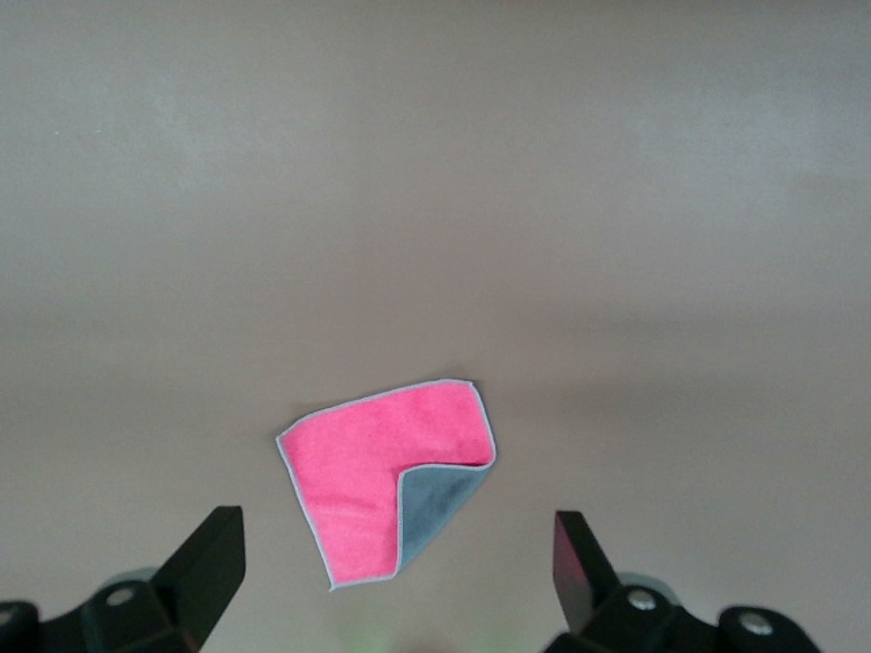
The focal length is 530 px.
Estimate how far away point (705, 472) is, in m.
0.642
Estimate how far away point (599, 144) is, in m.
0.547
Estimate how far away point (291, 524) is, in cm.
64.1
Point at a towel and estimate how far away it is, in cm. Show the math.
Location: (359, 476)
Edges: (303, 511), (496, 447)
Apparent size = √((496 − 303)² + (511 − 447)²) = 203 px
Actual size ≈ 24.5 cm
Depth = focal length × actual size ÷ apparent size = 530 × 24.5 ÷ 203 = 64.0 cm
